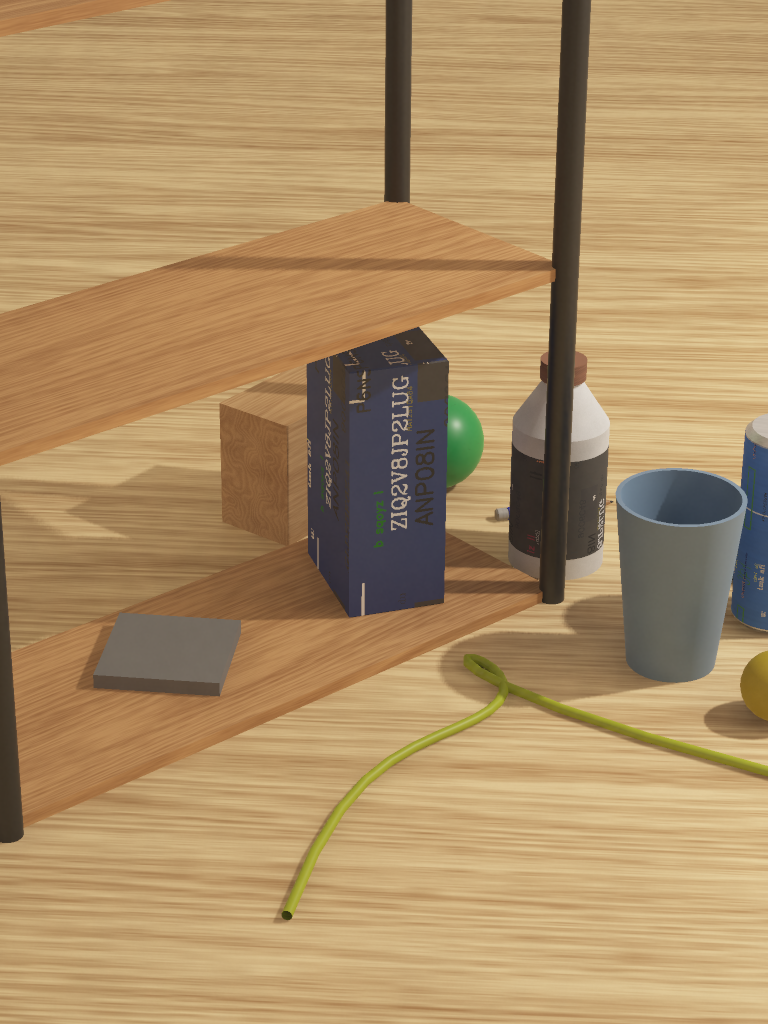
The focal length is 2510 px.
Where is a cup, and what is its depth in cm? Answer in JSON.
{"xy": [676, 568], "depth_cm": 148.4}
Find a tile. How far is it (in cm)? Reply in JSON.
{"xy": [168, 654], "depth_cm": 152.3}
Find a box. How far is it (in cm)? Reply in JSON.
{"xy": [379, 473], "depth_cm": 154.3}
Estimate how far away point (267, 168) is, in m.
2.36
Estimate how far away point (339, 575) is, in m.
1.59
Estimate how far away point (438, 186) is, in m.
2.32
